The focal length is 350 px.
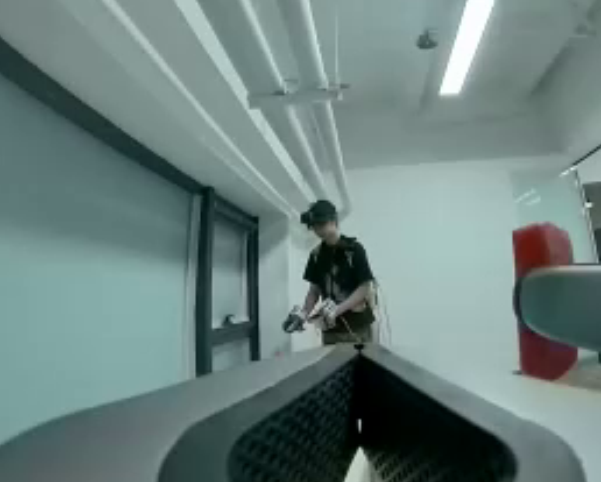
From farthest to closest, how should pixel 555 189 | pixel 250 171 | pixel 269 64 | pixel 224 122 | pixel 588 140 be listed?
pixel 555 189 → pixel 588 140 → pixel 250 171 → pixel 224 122 → pixel 269 64

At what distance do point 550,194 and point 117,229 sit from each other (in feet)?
13.912

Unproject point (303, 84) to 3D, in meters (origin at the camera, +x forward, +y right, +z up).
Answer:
(1.400, 0.001, 0.658)

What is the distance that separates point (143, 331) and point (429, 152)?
3462mm

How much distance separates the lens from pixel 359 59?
10.075 ft

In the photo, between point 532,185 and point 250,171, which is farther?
point 532,185

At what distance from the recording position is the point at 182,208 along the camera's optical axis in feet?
6.531

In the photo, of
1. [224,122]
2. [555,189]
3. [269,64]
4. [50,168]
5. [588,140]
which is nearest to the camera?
[50,168]

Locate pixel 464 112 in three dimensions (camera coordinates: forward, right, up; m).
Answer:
(3.796, 1.997, 1.551)

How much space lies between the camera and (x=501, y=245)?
3.529m

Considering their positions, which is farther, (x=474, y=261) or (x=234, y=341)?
(x=474, y=261)

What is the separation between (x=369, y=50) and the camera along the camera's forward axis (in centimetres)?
294.3

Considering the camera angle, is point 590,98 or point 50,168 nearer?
point 50,168

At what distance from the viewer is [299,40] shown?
1.113 metres

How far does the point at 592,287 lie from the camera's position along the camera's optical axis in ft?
0.264

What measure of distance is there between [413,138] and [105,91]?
3.535m

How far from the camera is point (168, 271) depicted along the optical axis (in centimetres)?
184.2

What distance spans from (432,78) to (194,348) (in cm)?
331.7

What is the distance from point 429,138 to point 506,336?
2.446 m

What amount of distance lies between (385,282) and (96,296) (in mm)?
2956

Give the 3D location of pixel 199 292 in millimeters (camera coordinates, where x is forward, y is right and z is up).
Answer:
(2031, -576, -296)

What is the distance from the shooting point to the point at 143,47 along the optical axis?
40.16 inches

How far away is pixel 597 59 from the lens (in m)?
2.390
